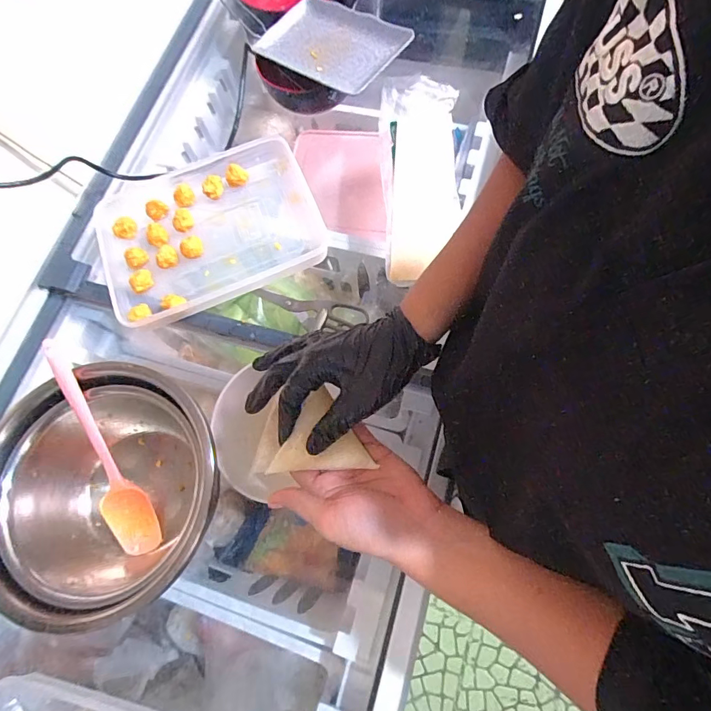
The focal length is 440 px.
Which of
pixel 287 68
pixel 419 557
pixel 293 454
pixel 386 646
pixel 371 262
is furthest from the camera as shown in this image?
pixel 371 262

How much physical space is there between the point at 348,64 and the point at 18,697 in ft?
2.715

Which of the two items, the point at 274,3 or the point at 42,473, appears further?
the point at 274,3

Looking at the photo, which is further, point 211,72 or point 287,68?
point 211,72

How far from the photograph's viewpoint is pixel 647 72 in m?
0.163

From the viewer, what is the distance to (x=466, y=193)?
65.2cm

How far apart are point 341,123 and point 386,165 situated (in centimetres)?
25.1

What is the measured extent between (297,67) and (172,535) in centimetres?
62.2

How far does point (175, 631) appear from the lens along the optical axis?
64.1cm

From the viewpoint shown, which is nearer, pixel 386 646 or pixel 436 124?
pixel 386 646

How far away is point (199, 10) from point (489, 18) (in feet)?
1.728

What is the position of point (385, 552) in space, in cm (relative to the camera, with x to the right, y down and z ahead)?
(2.1, 14.0, 31.0)

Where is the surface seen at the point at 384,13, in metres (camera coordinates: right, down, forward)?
(0.049, -0.566, 0.723)

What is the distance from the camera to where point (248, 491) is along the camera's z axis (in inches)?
18.16

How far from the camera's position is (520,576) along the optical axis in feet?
0.960

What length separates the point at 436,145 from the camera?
0.663 meters

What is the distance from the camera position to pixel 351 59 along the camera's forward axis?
1.916ft

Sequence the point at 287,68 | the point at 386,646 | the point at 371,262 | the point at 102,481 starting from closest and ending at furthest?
the point at 386,646 < the point at 102,481 < the point at 287,68 < the point at 371,262

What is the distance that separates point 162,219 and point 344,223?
0.309 metres

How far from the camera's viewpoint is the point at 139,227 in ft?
2.039

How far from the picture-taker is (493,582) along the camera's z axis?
295mm

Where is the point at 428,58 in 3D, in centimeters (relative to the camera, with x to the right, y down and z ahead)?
(12.7, -52.0, 76.4)

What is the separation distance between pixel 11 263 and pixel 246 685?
71.5 centimetres
